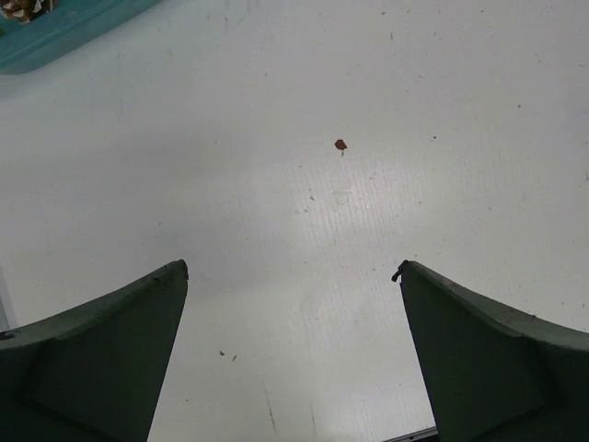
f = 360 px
Q: Work out how far the spot at x=533, y=118 is from the camera's viewpoint. Use m. Tell me briefly.
A: About 0.374 m from the camera.
Q: If I'm looking through this camera, how far away is the spot at x=110, y=253 in m? Tell me briefly.
A: I'd say 0.335 m.
Q: Give the depth of the spot at x=216, y=352 relative to the camera. Use m. Tell me briefly.
A: The camera is 0.356 m from the spot at x=216, y=352.
